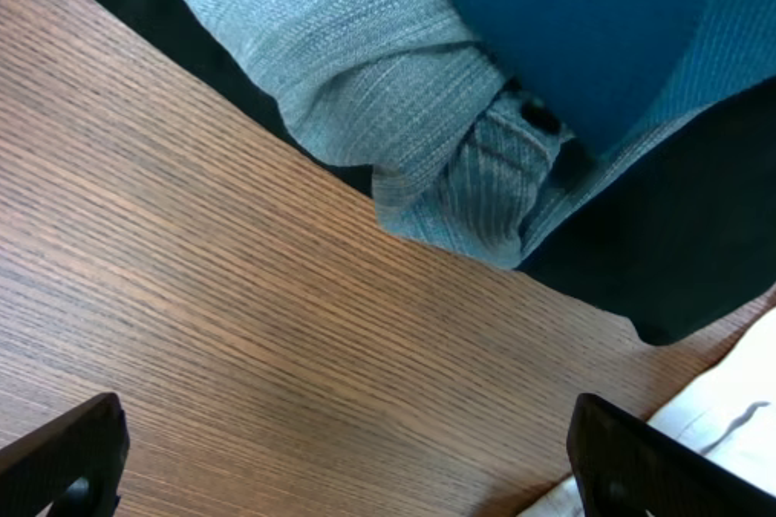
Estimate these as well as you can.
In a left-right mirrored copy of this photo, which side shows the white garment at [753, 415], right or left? left
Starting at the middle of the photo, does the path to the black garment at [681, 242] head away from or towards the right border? towards
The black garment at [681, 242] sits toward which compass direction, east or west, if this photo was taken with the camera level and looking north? east
